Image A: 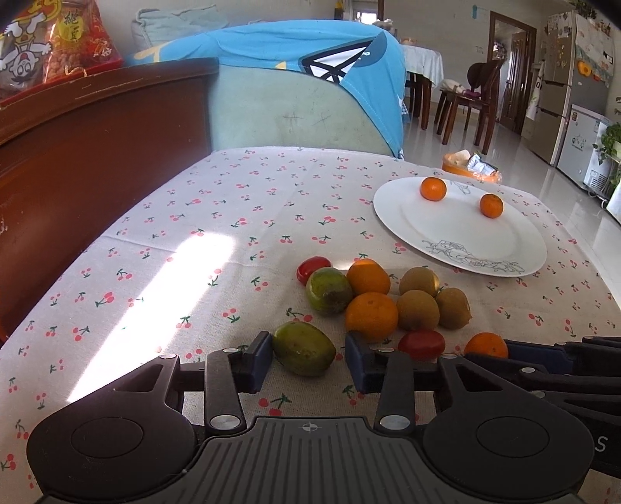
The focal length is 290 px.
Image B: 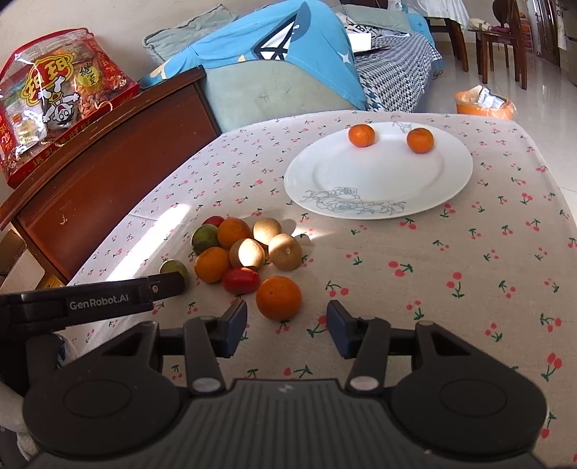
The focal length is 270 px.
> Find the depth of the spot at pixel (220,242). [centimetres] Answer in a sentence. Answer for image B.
From the look of it, the spot at pixel (220,242) is 24.2 cm from the camera.
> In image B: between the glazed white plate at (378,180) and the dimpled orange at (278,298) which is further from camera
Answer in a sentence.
Of the glazed white plate at (378,180) and the dimpled orange at (278,298), the one farther from the camera is the glazed white plate.
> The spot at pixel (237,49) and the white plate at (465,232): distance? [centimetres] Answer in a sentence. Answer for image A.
The distance separating the spot at pixel (237,49) and the white plate at (465,232) is roughly 43.3 cm.
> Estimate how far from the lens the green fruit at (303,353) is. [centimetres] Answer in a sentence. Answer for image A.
The camera sees the green fruit at (303,353) at a depth of 14.7 cm.
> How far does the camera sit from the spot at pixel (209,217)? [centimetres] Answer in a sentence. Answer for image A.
From where the picture was taken, the spot at pixel (209,217) is about 28.2 cm away.
